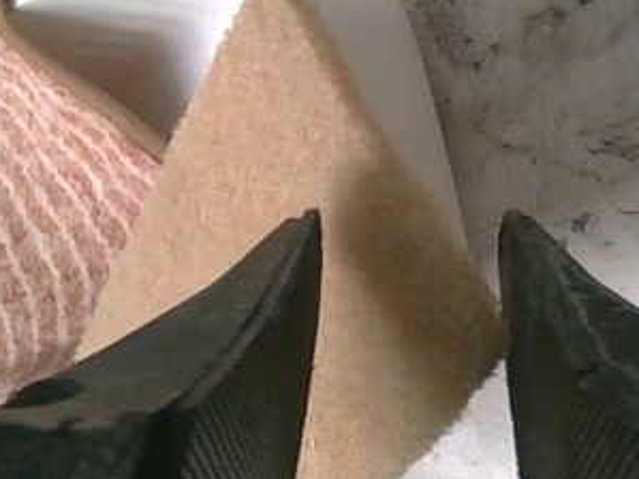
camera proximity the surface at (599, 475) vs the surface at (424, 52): the surface at (599, 475)
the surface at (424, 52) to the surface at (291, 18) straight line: 7.9 cm
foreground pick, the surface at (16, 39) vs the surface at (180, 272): the surface at (180, 272)
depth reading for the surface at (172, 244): 20.2 cm
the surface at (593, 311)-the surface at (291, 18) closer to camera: the surface at (593, 311)
